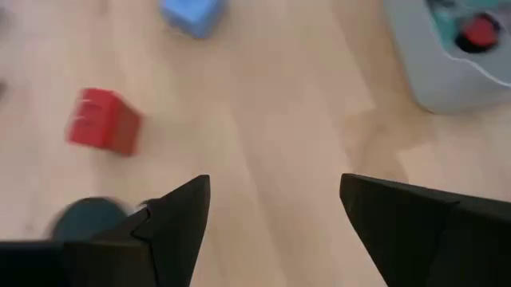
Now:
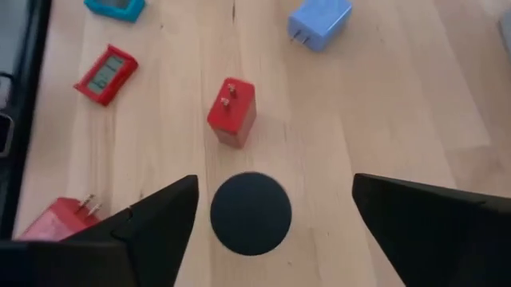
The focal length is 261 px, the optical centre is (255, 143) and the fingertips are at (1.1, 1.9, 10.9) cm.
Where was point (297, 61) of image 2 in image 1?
[179, 52]
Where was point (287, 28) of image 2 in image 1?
[163, 18]
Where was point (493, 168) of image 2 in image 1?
[379, 130]
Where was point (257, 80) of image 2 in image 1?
[138, 78]
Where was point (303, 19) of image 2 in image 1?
[175, 8]
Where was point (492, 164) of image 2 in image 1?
[377, 126]
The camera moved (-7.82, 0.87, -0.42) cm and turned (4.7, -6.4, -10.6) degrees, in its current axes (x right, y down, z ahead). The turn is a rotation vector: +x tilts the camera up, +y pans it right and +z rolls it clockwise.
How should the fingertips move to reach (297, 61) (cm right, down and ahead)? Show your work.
In image 1: (179, 52)
Lens distortion: small
Corrected for the turn = (179, 52) rotated by (-4.7, 6.4, 10.6) degrees = (226, 68)
Disparity in x = 226 - 297 = -71 px
Pixels from centre = 226 - 255 = -29 px
Depth = (focal length · move right - pixels from centre · move ahead) / disparity = (261 · (-7.82) - (-29) · (-0.42)) / (-71) = (-2041.02 - 12.18) / (-71) = -2053.2 / (-71) = 28.9 cm
Right of the camera = (x - centre x) · depth / focal length = (297 - 255) · 28.9 / 261 = 4.7 cm
Down from the camera = (y - centre y) · depth / focal length = (61 - 143) · 28.9 / 261 = -9.1 cm
From the fingertips = (right, down, depth) - fingertips = (4.7, -9.1, 28.9) - (1.1, 1.9, 10.9) = (3.6, -11.0, 18.0) cm
Between the fingers? no
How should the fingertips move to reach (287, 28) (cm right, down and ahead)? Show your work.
In image 1: (163, 18)
Lens distortion: small
Corrected for the turn = (163, 18) rotated by (-4.7, 6.4, 10.6) degrees = (218, 35)
Disparity in x = 218 - 287 = -69 px
Pixels from centre = 218 - 255 = -37 px
Depth = (focal length · move right - pixels from centre · move ahead) / disparity = (261 · (-7.82) - (-37) · (-0.42)) / (-69) = (-2041.02 - 15.54) / (-69) = -2056.56 / (-69) = 29.8 cm
Right of the camera = (x - centre x) · depth / focal length = (287 - 255) · 29.8 / 261 = 3.7 cm
Down from the camera = (y - centre y) · depth / focal length = (28 - 143) · 29.8 / 261 = -13.1 cm
From the fingertips = (right, down, depth) - fingertips = (3.7, -13.1, 29.8) - (1.1, 1.9, 10.9) = (2.6, -15.0, 18.9) cm
Between the fingers? no
